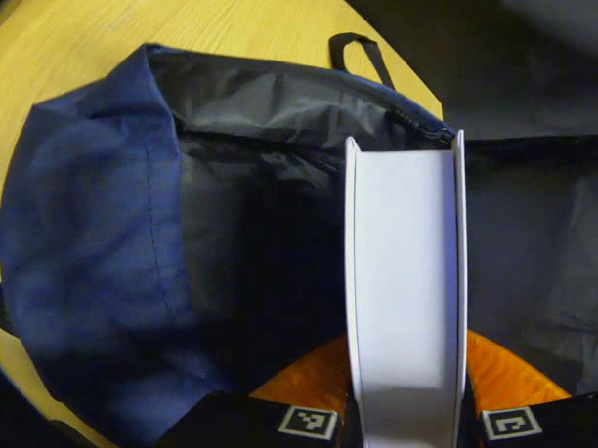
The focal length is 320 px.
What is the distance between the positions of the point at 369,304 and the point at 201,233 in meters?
0.098

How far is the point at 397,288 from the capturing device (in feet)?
0.309

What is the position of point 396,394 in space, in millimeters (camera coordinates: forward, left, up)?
(92, -28, -70)

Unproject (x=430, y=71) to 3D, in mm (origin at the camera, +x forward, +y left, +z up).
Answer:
(414, -194, 284)

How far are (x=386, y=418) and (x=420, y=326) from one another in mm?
46

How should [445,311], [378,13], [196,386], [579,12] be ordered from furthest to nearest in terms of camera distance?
[378,13] > [579,12] > [196,386] > [445,311]

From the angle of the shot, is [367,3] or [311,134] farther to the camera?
[367,3]

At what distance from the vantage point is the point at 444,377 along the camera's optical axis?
0.282ft

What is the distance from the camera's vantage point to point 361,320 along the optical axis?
3.85 inches

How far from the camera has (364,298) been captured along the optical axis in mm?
98

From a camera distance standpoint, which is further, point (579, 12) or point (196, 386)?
point (579, 12)

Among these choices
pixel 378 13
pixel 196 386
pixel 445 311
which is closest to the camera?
pixel 445 311

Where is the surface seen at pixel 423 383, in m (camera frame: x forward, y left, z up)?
(0.089, -0.037, -0.064)

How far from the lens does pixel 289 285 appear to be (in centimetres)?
18.1

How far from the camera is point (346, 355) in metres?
0.120

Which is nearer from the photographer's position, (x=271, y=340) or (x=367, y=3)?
(x=271, y=340)

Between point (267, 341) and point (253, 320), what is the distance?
0.015m

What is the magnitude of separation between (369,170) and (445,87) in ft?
1.565

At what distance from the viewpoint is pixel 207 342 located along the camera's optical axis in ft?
0.485

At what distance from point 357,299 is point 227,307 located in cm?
8.7

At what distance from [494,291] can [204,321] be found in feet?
0.513

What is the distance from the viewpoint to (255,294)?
169 millimetres

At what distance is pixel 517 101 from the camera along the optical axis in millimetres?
408
